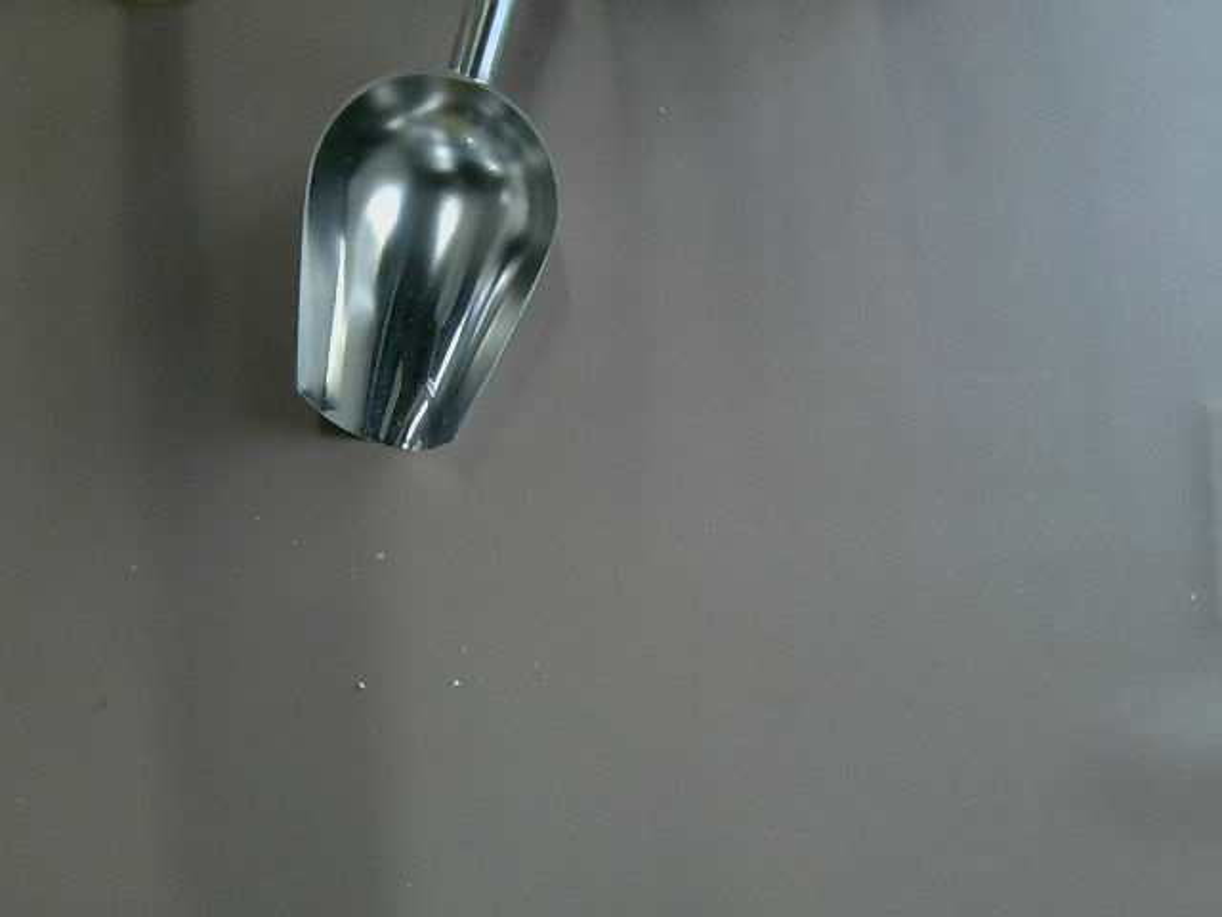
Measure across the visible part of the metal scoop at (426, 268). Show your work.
True size ≈ 14.6 cm
Opposite edges: (414, 450), (440, 73)
Size in pixels = √((440 - 414)² + (450 - 73)²) = 378 px
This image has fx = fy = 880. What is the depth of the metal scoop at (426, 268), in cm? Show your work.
Distance = focal length · true size / size in pixels = 880 · 14.6 / 378 = 34.0 cm
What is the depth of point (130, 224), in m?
0.374
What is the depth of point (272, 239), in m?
0.378
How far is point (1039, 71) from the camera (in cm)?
40.2
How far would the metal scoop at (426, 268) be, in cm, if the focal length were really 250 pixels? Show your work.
Distance = focal length · true size / size in pixels = 250 · 14.6 / 378 = 9.7 cm
